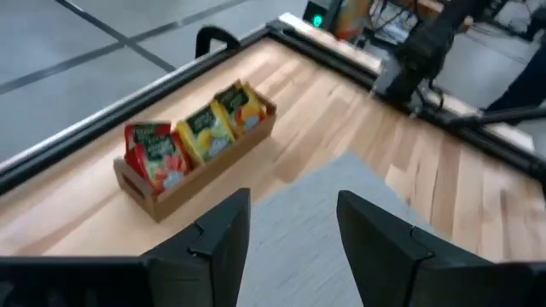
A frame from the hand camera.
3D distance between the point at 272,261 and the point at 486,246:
368 millimeters
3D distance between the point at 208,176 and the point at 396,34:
2777 millimeters
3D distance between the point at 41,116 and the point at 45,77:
335 millimeters
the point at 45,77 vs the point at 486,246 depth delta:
1112 millimeters
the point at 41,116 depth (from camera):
1384 millimeters
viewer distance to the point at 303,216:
406 millimeters
